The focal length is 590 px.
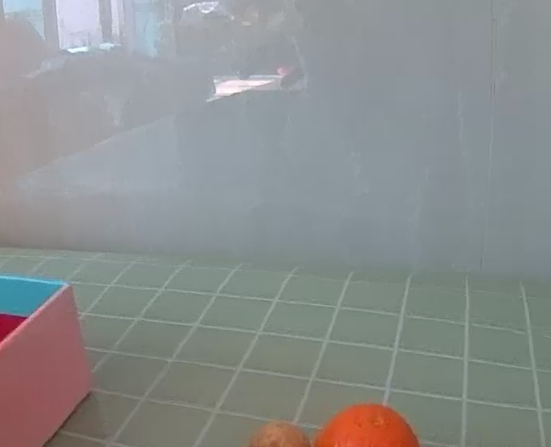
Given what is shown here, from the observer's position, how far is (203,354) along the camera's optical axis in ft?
0.982

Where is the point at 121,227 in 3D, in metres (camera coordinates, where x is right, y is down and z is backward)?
(-0.126, 0.001, -0.481)

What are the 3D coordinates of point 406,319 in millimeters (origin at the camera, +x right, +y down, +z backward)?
(73, 52, -325)

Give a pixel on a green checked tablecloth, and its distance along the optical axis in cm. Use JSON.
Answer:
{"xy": [455, 339], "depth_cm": 30.5}

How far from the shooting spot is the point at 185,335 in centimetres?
31.6

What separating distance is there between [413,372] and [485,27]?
226 mm

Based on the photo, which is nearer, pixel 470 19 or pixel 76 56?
pixel 470 19

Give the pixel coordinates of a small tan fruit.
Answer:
(275,440)

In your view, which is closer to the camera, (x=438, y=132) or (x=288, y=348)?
(x=288, y=348)

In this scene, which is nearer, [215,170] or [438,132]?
[438,132]

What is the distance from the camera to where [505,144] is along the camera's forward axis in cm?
37.5

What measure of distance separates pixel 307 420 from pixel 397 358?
2.60 inches

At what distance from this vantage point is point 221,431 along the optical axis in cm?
24.1

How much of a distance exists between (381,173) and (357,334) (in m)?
0.137

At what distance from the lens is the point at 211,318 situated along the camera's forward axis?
0.332 metres

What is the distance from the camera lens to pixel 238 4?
15.71 inches

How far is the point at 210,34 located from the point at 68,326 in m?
0.246

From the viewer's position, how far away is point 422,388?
0.872ft

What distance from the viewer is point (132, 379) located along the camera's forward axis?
0.920 feet
